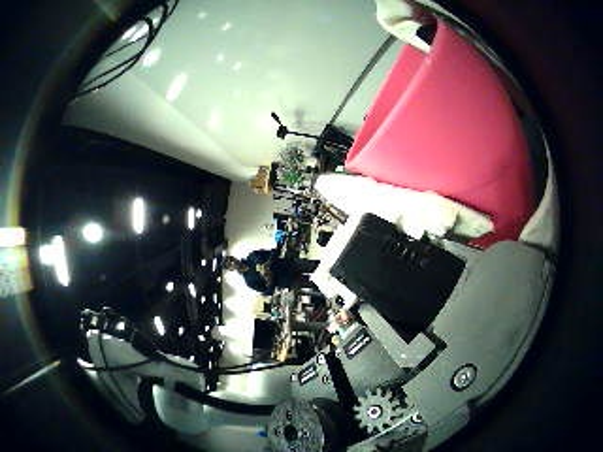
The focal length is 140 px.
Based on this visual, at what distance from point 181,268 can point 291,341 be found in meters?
3.610

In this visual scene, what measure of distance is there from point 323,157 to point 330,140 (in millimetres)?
375

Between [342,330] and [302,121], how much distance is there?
2.024 meters

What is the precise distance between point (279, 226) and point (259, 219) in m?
1.062

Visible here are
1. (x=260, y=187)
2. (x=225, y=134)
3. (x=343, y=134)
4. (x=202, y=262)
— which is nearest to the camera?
(x=343, y=134)

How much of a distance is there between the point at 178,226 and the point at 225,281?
12.965 feet

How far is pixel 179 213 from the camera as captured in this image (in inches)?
127.52

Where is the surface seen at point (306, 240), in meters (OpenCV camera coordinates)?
(0.221, 0.658, 5.308)

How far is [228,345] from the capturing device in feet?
16.828

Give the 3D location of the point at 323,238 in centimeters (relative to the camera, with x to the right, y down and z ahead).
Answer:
(49.1, 34.1, 306.2)

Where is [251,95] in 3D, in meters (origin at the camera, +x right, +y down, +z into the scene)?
(-0.314, -0.822, 0.706)

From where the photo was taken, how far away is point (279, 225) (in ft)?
22.631

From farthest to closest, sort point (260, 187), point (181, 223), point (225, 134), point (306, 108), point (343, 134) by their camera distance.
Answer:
point (181, 223) → point (260, 187) → point (225, 134) → point (343, 134) → point (306, 108)

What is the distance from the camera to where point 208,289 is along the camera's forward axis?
4921 mm

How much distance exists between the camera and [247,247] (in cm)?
642.5

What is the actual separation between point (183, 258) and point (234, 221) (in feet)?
10.700

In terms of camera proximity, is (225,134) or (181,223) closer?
(225,134)

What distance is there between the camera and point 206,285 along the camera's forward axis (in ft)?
15.573

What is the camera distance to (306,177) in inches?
59.06

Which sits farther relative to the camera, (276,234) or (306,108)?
(276,234)

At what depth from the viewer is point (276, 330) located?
2.167 m

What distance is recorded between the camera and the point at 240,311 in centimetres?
598.9

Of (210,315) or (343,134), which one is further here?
(210,315)
